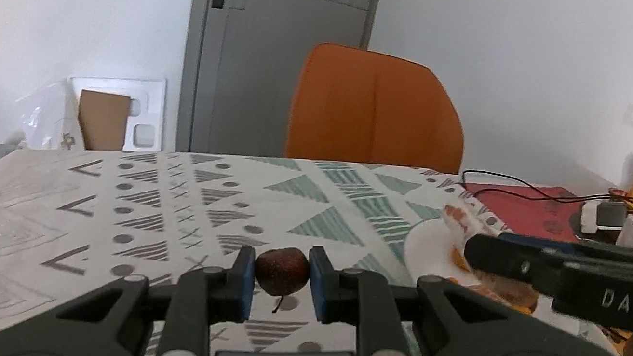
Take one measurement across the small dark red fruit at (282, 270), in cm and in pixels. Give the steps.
Physical size ~ 1.8 cm
Endpoints: (280, 249), (285, 295)
Apparent size = sqrt((285 - 280)**2 + (295 - 249)**2) = 46 px
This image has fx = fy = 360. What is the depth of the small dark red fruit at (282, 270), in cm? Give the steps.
Depth = focal length * physical size / apparent size = 360 * 1.8 / 46 = 14.1 cm
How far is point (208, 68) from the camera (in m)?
1.564
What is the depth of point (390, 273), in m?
0.323
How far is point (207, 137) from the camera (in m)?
1.708
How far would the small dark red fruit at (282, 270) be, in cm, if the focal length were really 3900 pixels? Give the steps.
Depth = focal length * physical size / apparent size = 3900 * 1.8 / 46 = 152.6 cm
